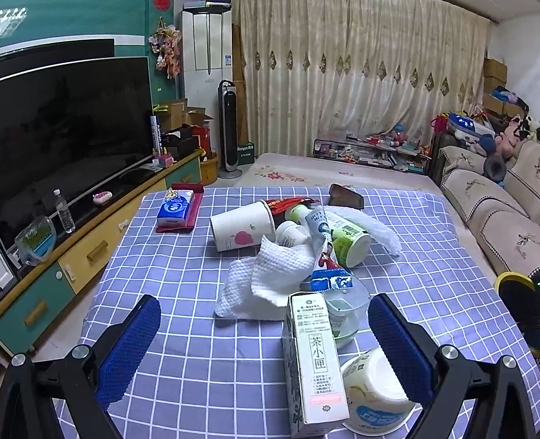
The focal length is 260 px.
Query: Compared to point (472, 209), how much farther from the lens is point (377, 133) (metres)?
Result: 1.25m
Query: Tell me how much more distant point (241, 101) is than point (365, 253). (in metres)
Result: 2.23m
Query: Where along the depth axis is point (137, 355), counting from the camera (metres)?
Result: 0.08m
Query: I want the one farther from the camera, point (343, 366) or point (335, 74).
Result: point (335, 74)
